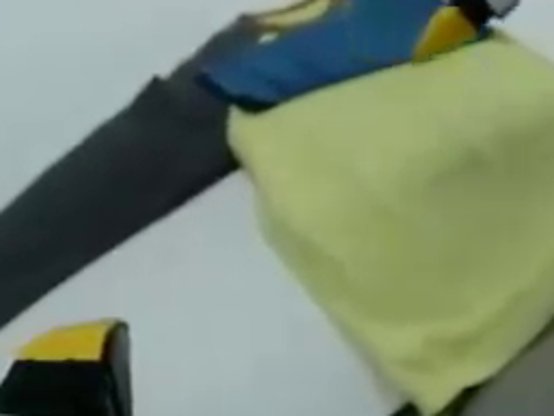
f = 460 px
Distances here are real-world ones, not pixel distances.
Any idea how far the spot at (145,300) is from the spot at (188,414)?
Estimated: 8.4 cm.
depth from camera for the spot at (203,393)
About 26.1 cm.
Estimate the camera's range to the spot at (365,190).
I'd say 33.7 cm.
